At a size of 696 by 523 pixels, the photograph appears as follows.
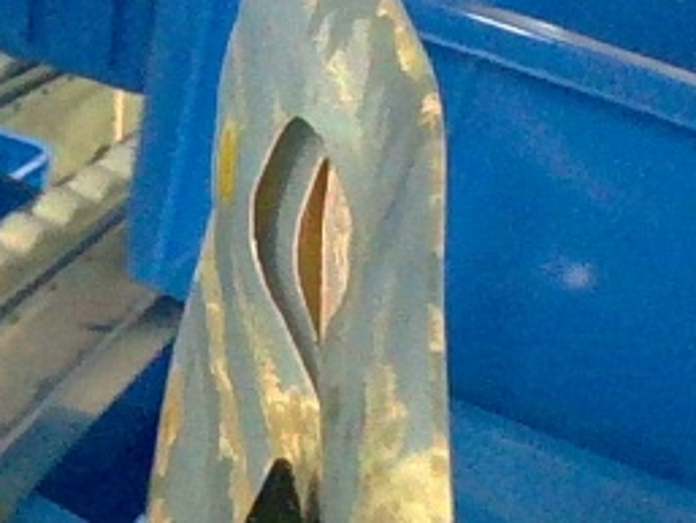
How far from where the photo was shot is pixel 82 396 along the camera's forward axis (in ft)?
1.394

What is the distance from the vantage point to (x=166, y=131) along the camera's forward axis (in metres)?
0.440

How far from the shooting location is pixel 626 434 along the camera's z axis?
44.2 centimetres

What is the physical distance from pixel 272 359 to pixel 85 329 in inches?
14.06

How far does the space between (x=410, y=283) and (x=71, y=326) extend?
0.396m

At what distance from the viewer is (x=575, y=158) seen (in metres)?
0.393

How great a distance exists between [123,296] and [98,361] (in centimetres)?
4.7

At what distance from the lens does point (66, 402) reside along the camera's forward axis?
1.370 feet

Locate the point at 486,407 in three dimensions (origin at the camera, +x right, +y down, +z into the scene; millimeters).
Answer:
(55, 60, 454)

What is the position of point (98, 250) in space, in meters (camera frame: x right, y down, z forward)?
(-0.119, -0.005, 0.508)

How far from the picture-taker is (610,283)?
0.413m

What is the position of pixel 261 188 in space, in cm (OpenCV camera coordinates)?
(-1.0, -0.8, 12.4)

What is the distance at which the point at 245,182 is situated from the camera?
5.12 inches

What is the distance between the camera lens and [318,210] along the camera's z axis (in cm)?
11.7

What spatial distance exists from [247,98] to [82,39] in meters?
0.610

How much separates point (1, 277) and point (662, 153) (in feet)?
1.010

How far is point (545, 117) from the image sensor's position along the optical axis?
38.8 cm

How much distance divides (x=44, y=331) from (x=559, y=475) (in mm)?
216
